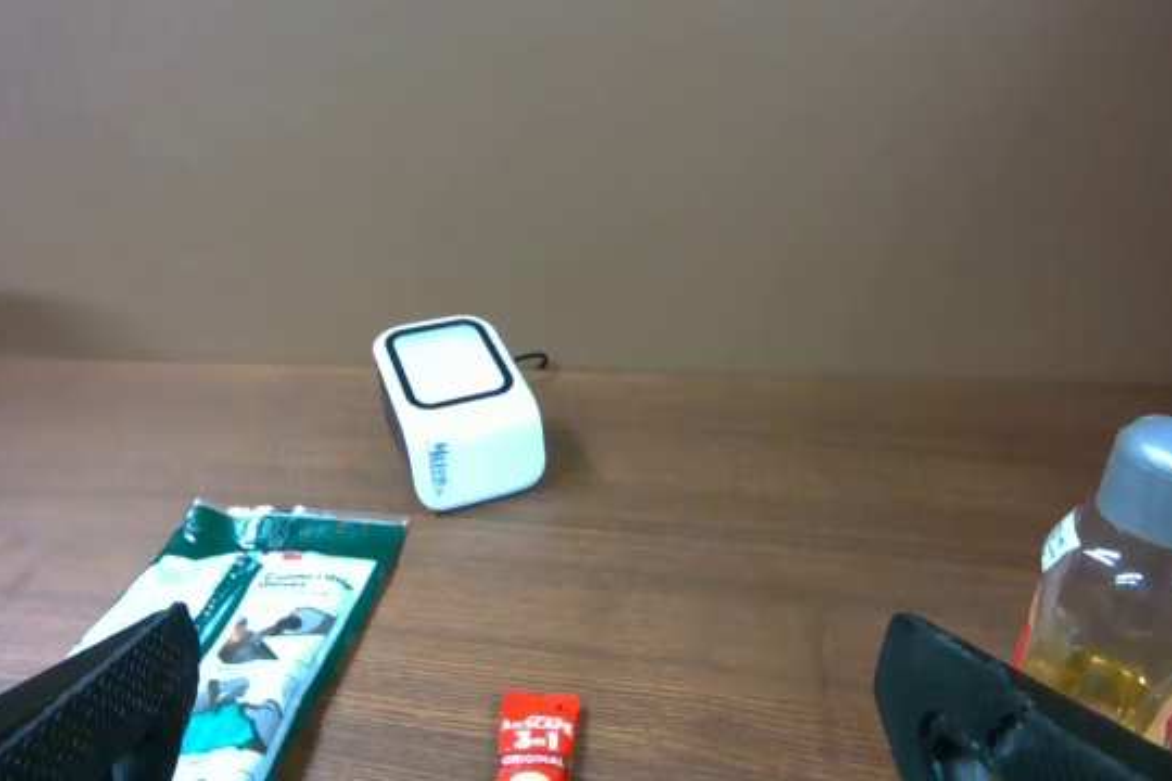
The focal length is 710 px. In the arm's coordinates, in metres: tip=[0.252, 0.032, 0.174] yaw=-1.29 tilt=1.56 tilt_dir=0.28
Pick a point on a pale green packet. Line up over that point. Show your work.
Pale green packet: at (272, 571)
Spot straight below the gripper: below the picture
Error right in the picture ≈ -0.152 m
Error up in the picture ≈ 0.233 m
Picture right, in the arm's axes = (cos(yaw), sin(yaw)) = (cos(-1.29), sin(-1.29)) = (0.277, -0.961)
Picture up, in the arm's axes = (-sin(yaw), cos(yaw)) = (0.961, 0.277)
Move = error right × picture right + error up × picture up = -0.152 × (0.277, -0.961) + 0.233 × (0.961, 0.277) = (0.182, 0.211) m
New position = tip + move = (0.252, 0.032) + (0.182, 0.211) = (0.434, 0.243) m
Length of the move = √(0.182² + 0.211²) = 0.279 m
Lined up before moving (within 0.02 m)? 0.279 ≥ 0.02, so no
